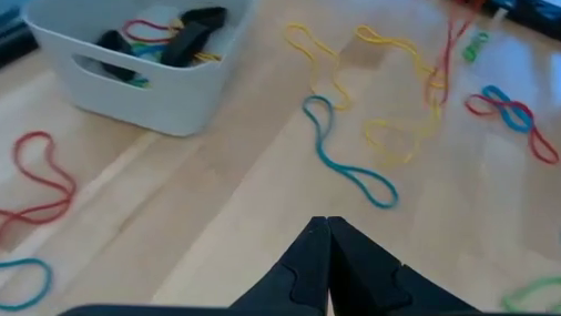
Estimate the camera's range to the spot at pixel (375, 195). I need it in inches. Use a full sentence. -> In camera coordinates, the spot at pixel (375, 195) has a depth of 12.4 inches.
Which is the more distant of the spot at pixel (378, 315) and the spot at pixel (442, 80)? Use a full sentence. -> In this photo, of the spot at pixel (378, 315) and the spot at pixel (442, 80), the more distant one is the spot at pixel (442, 80).
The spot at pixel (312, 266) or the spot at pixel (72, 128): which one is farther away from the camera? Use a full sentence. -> From the camera's viewpoint, the farther of the spot at pixel (312, 266) and the spot at pixel (72, 128) is the spot at pixel (72, 128).
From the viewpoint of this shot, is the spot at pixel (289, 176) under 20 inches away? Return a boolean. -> True
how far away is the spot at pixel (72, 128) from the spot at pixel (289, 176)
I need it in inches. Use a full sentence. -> Going straight from the spot at pixel (289, 176) to the spot at pixel (72, 128) covers 7.3 inches.
